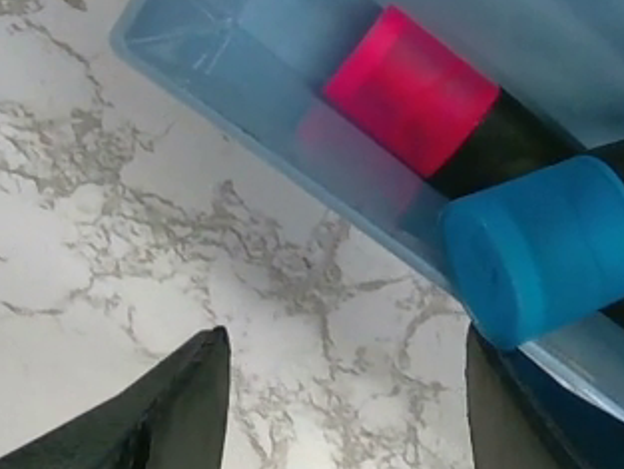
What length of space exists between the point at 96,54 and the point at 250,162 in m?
0.048

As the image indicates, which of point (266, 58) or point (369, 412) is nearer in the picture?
point (266, 58)

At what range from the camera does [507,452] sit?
10.8 centimetres

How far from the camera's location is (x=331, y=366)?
21.8 centimetres

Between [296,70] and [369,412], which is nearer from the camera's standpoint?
[296,70]

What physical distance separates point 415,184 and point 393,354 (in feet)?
0.191

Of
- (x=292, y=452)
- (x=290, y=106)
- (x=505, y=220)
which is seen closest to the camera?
(x=505, y=220)

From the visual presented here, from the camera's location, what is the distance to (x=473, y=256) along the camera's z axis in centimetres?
13.1

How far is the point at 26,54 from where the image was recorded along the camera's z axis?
0.206 metres

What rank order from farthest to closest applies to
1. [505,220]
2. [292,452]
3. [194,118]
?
1. [292,452]
2. [194,118]
3. [505,220]

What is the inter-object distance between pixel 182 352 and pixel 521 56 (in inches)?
4.40

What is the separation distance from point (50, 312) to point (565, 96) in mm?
150

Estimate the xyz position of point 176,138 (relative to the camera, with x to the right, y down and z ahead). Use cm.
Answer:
(-3.5, -2.5, 20.6)

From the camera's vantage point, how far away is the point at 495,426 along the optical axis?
11.7 centimetres

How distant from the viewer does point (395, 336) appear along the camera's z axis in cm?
21.3

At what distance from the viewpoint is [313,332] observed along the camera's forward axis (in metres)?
0.216

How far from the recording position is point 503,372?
0.381 feet

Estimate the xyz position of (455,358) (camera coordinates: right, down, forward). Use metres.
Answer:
(0.040, 0.034, 0.213)

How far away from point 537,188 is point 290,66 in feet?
0.268

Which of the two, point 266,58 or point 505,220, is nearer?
point 505,220

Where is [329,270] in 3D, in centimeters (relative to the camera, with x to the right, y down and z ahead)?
(0.5, 1.0, 21.1)

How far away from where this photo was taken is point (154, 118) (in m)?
0.206

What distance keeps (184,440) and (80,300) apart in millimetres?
122
